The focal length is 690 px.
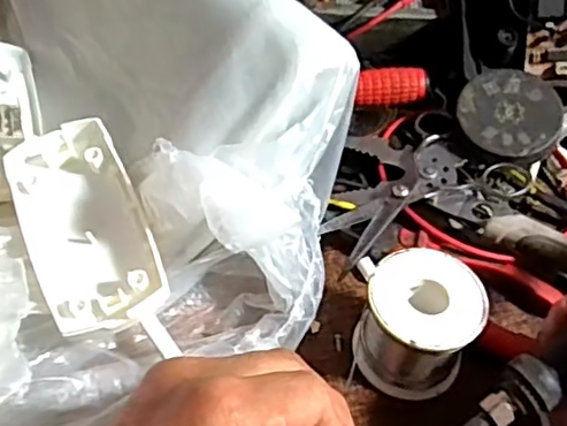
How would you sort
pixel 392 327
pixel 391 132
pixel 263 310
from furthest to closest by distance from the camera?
pixel 391 132
pixel 263 310
pixel 392 327

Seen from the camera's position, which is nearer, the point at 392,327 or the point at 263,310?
the point at 392,327

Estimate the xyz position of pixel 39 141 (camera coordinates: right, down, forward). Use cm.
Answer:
(-12.2, -3.6, 34.3)

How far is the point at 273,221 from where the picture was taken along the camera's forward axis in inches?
12.06

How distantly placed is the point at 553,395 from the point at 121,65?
0.839 ft

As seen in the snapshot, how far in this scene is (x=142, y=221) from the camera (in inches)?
12.37

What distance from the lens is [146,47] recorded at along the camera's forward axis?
344 millimetres

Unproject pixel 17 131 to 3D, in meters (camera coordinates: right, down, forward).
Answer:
(-0.140, -0.043, 0.361)

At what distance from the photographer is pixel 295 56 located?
30.3 centimetres

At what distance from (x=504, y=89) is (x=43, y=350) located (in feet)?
0.93

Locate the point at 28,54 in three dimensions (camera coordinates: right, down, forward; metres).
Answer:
(-0.150, -0.093, 0.402)

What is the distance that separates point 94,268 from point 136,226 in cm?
2.7

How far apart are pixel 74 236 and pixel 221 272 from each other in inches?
2.98

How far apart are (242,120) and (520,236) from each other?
155 millimetres

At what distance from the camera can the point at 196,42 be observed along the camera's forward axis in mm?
325

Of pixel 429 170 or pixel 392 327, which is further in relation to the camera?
pixel 429 170

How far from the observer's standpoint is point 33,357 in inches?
11.84

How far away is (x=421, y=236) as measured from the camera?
14.38 inches

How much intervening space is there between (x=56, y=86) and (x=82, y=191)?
8.2 centimetres

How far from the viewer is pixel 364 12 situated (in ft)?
1.46

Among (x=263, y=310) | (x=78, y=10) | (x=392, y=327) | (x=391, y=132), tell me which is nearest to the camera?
(x=392, y=327)

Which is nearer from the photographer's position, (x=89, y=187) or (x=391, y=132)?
(x=89, y=187)

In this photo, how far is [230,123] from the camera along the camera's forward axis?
1.033 ft
